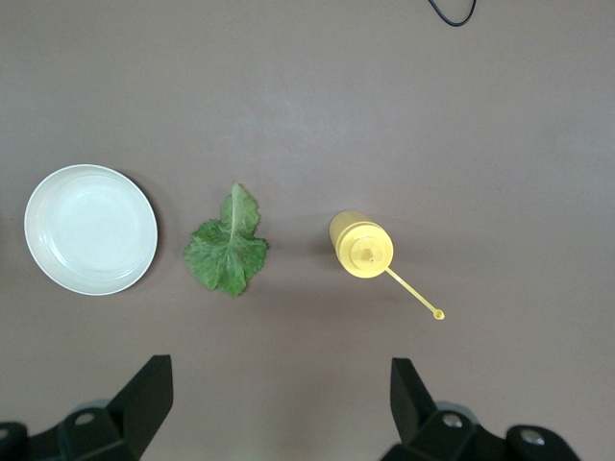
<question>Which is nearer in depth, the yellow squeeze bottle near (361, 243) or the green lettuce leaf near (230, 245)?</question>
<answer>the yellow squeeze bottle</answer>
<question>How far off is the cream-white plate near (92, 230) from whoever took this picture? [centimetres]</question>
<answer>56.9 cm</answer>
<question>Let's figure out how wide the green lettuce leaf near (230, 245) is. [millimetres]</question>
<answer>140 mm</answer>
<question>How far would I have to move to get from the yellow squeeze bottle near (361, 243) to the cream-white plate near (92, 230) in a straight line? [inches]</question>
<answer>16.7 in</answer>
